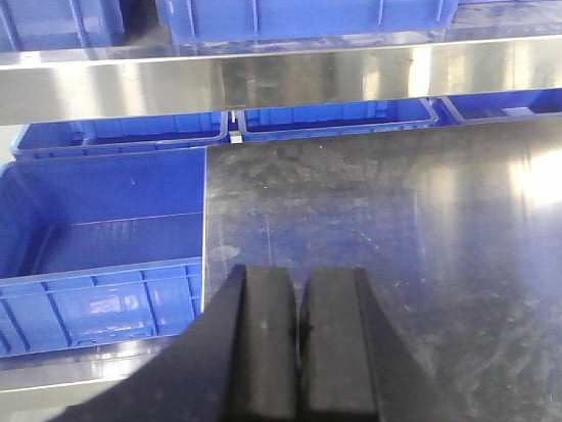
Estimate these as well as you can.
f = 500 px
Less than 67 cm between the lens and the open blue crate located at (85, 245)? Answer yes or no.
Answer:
No.
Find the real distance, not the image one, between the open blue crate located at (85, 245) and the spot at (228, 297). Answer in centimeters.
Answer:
~95.3 cm.
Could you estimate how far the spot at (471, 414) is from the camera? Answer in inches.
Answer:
~11.8 in.
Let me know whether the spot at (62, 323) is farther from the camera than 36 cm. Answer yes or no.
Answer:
Yes.
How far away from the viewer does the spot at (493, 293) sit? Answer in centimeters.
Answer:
~37.0 cm.
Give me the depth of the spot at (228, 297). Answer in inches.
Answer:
~4.1 in.
